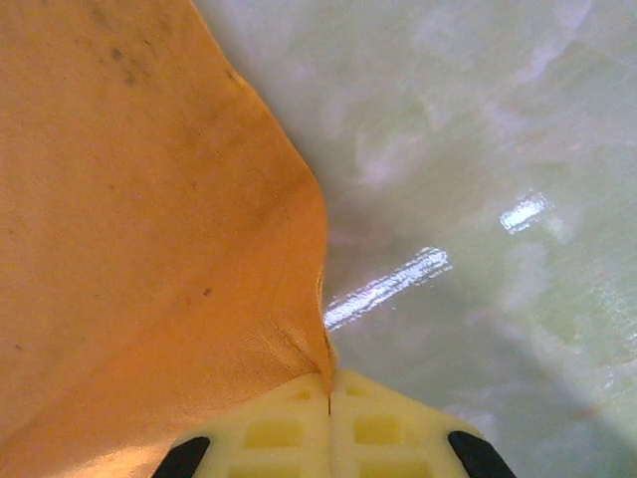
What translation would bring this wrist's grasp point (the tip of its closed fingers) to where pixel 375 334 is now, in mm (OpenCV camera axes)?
(18, -3, 45)

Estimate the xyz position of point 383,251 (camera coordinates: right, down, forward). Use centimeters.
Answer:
(2.0, 0.4, 12.5)

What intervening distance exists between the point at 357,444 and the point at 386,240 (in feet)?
0.236

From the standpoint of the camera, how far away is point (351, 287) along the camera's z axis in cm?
13.2

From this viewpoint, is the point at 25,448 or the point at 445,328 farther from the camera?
the point at 25,448

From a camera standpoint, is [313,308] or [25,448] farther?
[25,448]

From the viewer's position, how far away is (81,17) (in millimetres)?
111

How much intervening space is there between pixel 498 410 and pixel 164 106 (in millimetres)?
156

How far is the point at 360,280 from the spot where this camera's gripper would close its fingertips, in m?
0.045

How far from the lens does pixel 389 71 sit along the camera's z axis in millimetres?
105

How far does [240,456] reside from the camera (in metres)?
0.058

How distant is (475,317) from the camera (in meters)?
0.130

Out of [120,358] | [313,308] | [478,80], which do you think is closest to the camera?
[478,80]

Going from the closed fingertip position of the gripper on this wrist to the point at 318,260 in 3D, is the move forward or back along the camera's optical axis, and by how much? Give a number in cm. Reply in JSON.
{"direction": "forward", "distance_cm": 3.4}

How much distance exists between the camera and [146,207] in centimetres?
13.2

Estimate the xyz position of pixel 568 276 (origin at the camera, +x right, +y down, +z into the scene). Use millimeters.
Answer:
(78, 11, 120)

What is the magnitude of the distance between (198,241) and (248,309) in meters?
0.029

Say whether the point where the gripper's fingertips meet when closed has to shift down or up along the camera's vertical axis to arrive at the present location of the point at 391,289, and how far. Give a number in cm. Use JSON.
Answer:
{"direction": "up", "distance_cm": 2.0}

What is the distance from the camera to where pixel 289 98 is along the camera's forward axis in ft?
0.366

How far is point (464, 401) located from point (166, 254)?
0.122 meters

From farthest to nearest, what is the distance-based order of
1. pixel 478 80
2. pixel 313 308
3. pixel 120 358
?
pixel 120 358 → pixel 313 308 → pixel 478 80

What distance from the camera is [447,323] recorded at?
132 mm

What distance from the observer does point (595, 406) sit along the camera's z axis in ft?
0.449

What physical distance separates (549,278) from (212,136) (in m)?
0.115

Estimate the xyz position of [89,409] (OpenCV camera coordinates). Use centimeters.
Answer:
(-10.2, 7.5, 16.8)

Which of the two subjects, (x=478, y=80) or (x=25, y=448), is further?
(x=25, y=448)
